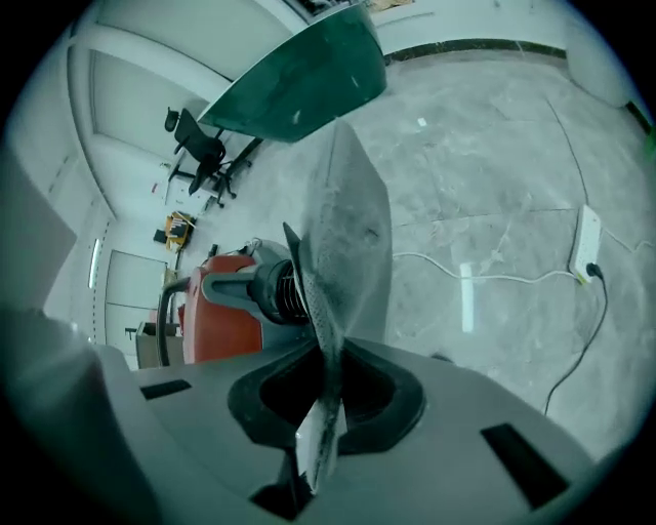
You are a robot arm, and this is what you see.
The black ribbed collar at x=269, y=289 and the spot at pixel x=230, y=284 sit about 3.6cm from each other.
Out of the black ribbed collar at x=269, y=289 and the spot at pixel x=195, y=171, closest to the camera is the black ribbed collar at x=269, y=289.
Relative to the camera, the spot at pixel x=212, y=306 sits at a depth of 11.7cm.
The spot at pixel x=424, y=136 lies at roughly 44.2cm from the camera.
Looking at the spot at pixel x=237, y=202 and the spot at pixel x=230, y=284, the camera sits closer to the spot at pixel x=230, y=284.
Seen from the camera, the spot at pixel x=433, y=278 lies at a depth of 37.8cm.
